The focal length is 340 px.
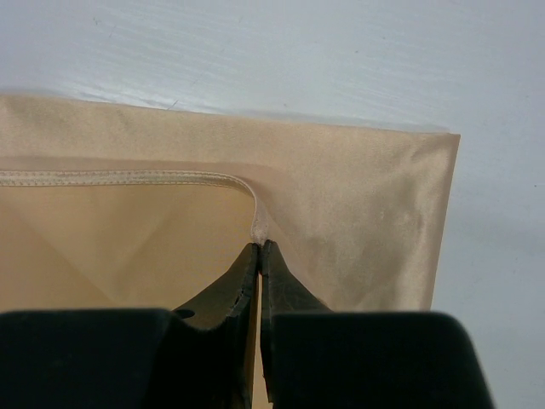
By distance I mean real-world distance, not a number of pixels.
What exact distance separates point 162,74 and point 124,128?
0.116 ft

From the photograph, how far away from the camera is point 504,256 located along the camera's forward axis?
19.8cm

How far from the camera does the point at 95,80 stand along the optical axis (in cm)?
18.0

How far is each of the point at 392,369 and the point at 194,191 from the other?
166mm

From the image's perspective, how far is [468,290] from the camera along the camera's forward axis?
200 millimetres

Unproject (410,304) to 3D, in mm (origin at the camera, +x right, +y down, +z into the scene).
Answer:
(81, 58, 199)

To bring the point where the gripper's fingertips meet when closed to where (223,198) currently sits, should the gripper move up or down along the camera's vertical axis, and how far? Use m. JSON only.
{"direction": "up", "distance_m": 0.024}

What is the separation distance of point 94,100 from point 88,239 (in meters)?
0.076

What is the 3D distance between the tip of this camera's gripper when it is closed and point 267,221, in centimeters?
3.9

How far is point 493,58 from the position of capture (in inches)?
7.20

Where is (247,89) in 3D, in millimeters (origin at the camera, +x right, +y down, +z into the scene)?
(-15, -64, 182)

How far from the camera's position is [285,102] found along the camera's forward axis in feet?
0.602

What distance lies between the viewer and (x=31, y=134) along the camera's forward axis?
0.587 feet

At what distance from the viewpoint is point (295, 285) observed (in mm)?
95

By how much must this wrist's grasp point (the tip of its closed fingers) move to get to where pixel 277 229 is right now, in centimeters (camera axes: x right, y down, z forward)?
(0.7, -0.7, 3.8)

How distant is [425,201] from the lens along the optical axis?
189 mm

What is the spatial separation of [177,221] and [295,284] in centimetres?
11.0

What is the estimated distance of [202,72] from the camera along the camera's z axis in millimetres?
180

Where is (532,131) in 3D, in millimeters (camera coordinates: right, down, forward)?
(146, -43, 189)

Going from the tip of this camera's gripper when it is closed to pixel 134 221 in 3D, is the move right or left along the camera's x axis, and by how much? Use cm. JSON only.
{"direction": "left", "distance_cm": 7.3}

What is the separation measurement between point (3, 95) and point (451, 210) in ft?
0.833

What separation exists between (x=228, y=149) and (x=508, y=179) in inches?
6.33
